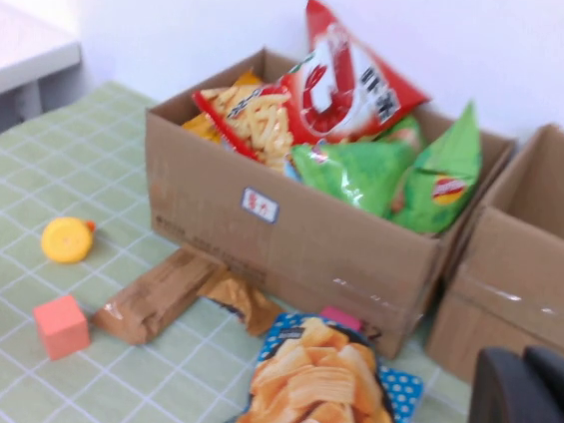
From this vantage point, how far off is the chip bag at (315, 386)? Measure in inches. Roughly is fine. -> 18 inches
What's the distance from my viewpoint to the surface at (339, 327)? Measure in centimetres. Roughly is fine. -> 51 centimetres
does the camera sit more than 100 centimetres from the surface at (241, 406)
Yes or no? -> no
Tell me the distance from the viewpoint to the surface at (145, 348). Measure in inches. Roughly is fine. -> 22 inches
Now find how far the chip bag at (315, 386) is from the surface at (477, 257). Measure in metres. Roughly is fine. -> 0.16 metres
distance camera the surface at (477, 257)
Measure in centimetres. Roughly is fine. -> 48 centimetres
